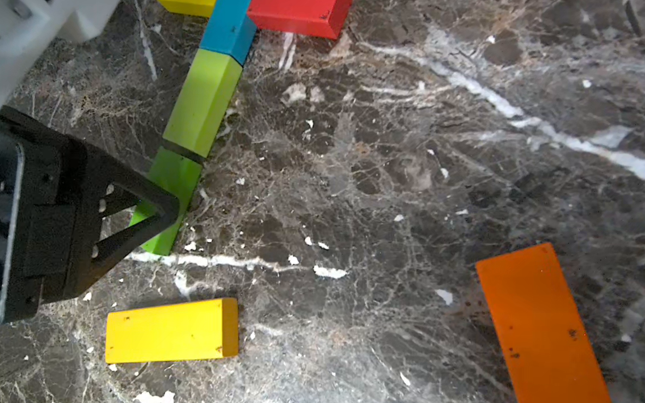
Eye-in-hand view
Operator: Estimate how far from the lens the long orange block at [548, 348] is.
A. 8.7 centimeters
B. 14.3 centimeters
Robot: B
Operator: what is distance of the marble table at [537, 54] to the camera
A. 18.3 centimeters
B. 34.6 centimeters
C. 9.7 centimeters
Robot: A
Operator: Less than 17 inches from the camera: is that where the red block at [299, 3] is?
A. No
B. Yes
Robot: B
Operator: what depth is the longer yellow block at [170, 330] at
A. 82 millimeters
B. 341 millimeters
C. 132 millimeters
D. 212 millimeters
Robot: D
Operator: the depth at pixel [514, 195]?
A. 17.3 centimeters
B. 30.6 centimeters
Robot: A
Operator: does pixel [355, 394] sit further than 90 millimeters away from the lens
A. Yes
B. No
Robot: A
